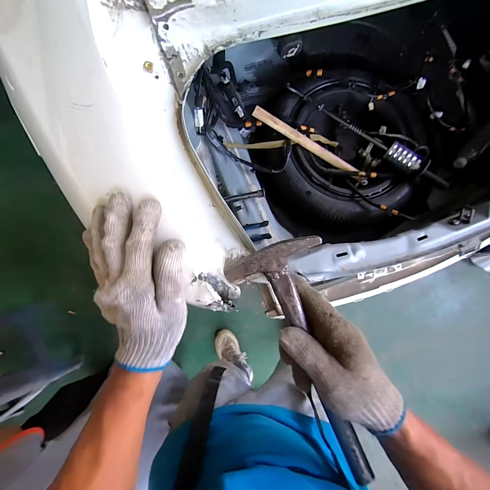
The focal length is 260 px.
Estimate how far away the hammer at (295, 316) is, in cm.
27.1
